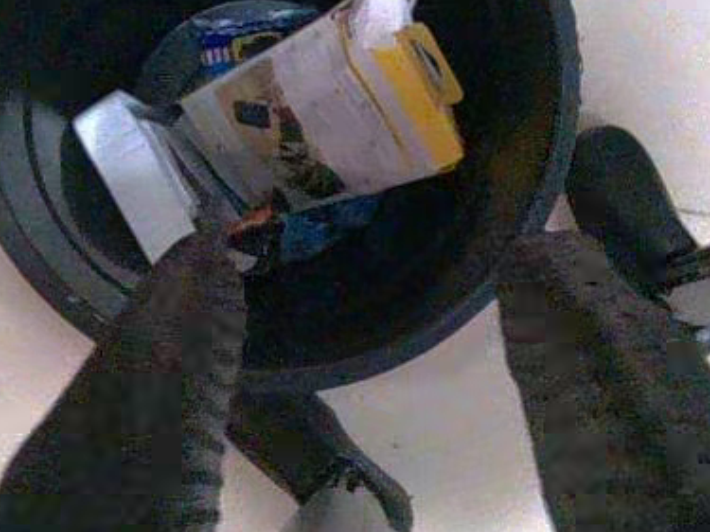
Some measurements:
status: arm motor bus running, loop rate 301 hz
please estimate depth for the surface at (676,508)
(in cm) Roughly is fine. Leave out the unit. 6
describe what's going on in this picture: the camera is looking down into a round black container on a pale floor, with a dark gripper finger on each side of the view. inside there's a white and yellow package lying at an angle, a whitish boxy item next to it and something blue underneath. dark shoes can be seen on the floor outside the container.
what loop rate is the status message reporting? 301 hz
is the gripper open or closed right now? it's open, with a wide gap between the two fingers.
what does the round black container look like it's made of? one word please plastic
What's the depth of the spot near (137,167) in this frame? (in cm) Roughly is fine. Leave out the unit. 40
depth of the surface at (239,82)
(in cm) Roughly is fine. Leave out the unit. 43
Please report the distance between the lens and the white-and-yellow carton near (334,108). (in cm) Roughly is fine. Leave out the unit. 40
